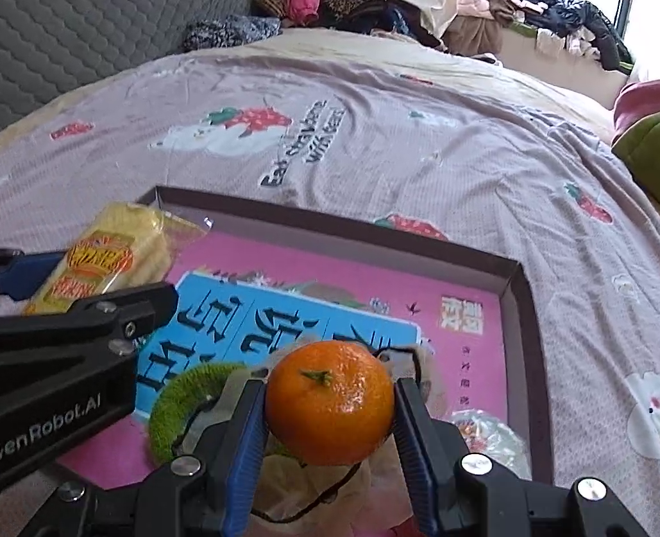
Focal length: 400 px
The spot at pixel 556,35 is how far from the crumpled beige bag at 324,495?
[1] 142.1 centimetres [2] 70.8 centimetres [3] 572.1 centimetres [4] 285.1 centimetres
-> [4]
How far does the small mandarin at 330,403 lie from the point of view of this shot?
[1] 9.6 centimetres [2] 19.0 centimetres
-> [1]
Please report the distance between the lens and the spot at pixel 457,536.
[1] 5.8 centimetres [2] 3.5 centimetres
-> [1]
